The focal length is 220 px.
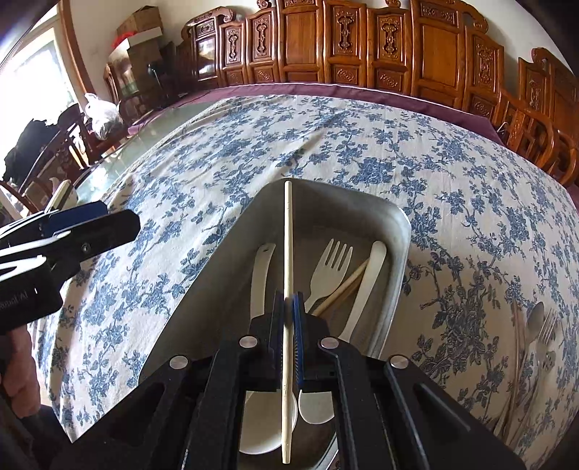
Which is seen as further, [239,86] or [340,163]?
[239,86]

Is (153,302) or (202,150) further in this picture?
(202,150)

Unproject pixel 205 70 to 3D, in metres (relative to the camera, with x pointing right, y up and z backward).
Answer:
(-0.586, 1.223, -1.136)

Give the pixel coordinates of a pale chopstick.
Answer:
(288, 239)

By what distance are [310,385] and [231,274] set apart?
0.12 meters

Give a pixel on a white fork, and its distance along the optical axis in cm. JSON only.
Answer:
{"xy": [331, 268], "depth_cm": 18.0}

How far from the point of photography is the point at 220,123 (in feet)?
1.40

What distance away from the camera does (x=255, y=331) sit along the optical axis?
0.294 feet

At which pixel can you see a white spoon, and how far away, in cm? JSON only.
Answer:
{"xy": [261, 275], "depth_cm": 16.7}

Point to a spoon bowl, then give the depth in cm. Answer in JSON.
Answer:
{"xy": [316, 407], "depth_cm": 10.7}

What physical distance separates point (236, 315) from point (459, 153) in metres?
0.41

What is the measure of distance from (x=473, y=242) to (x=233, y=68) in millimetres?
1508

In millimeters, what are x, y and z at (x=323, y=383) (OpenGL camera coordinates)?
(12, -48, -65)

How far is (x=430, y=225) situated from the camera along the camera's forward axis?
0.660 ft

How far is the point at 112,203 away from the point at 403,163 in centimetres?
47.4

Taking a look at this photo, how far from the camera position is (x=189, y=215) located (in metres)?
0.26

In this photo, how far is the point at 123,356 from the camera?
0.16 meters

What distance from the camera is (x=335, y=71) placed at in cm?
85.6

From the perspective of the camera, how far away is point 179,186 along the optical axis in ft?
0.97

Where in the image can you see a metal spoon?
(535, 322)

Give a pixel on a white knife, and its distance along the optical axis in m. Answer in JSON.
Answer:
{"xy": [366, 286], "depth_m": 0.165}

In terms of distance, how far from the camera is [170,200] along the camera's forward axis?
284 millimetres

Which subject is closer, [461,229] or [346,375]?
[346,375]
